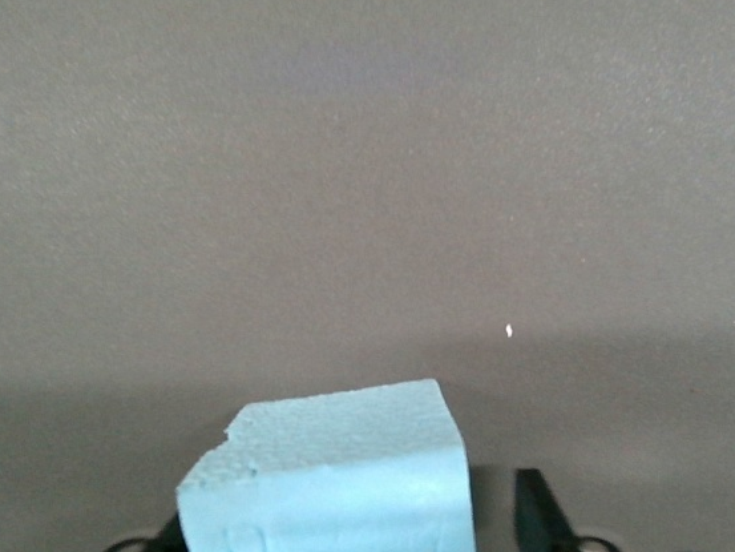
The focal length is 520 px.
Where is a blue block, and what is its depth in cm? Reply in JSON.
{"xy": [327, 516], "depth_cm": 10.2}
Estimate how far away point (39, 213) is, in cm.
14.9
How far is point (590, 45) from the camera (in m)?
0.155
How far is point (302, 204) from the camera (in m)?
0.154
